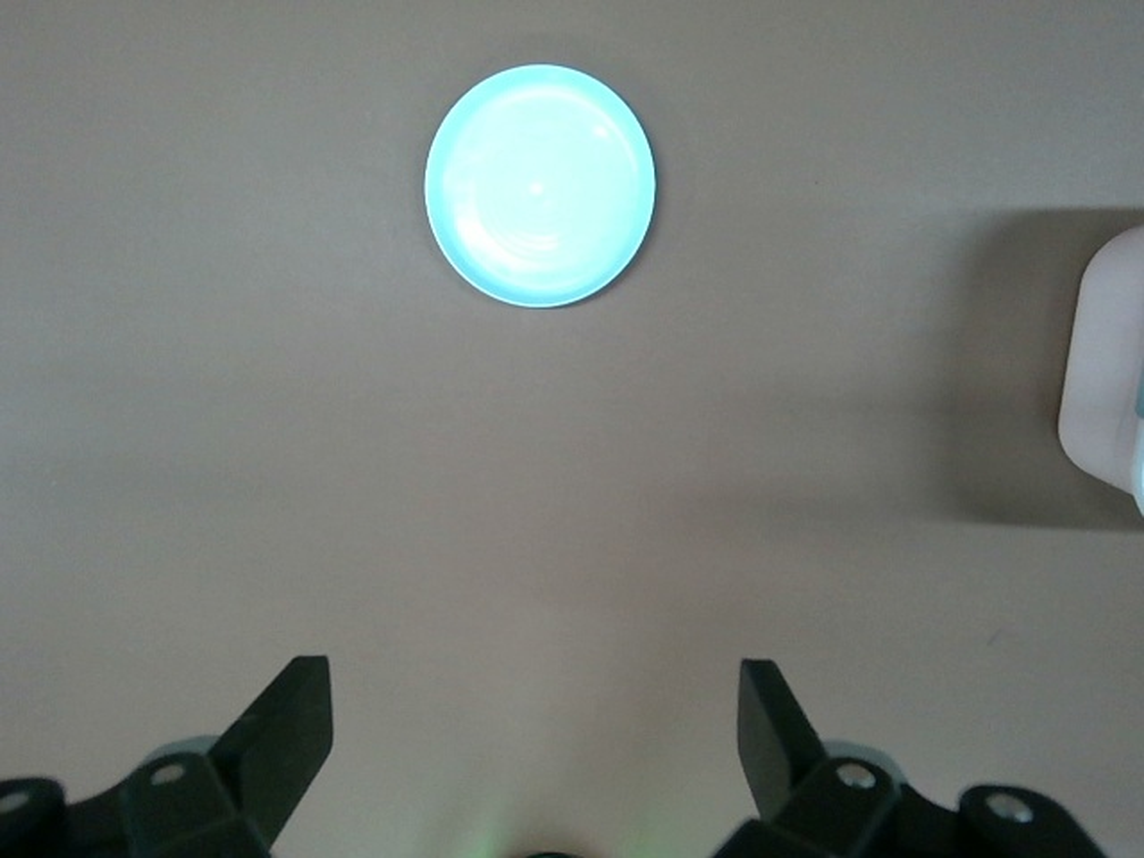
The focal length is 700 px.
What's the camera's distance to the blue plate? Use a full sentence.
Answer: The camera sees the blue plate at a depth of 0.561 m.
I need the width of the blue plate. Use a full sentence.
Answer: From the image, the width of the blue plate is estimated at 0.186 m.
